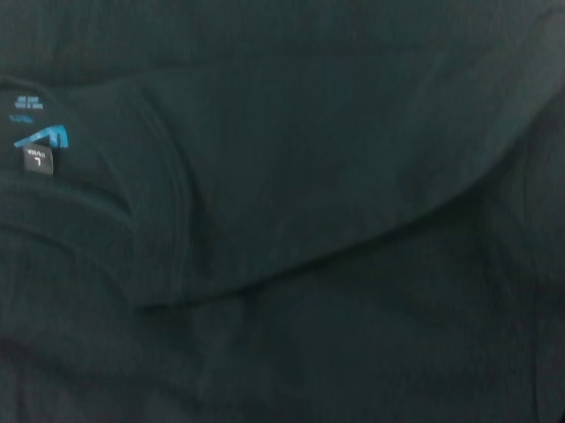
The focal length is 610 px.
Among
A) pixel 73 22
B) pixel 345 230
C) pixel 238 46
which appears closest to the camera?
pixel 345 230

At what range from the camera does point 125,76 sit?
12.02 inches

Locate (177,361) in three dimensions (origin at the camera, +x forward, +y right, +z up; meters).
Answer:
(0.243, -0.041, -0.059)

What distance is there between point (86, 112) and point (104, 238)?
7.0 cm

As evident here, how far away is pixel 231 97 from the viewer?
0.899 ft

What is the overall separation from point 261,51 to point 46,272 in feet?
0.460

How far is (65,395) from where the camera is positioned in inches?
10.22

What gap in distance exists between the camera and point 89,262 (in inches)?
10.89

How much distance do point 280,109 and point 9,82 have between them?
0.552 ft

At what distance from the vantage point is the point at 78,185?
0.966ft

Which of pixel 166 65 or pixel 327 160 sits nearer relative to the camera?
pixel 327 160

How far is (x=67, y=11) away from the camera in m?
0.337

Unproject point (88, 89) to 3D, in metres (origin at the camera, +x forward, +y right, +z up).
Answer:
(0.312, -0.098, 0.061)

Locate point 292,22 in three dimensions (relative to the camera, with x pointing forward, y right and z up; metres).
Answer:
(0.274, 0.005, 0.084)

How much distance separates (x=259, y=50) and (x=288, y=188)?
0.070 m

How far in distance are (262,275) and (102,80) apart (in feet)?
0.460

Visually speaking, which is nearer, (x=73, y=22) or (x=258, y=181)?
(x=258, y=181)

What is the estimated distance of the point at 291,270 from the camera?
23.9 cm

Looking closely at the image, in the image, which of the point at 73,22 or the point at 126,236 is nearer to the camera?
the point at 126,236

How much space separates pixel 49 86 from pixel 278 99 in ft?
0.443

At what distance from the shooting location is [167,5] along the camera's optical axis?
1.010 feet

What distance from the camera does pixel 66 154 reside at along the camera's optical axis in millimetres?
305

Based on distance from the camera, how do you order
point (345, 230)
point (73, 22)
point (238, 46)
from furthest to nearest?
1. point (73, 22)
2. point (238, 46)
3. point (345, 230)
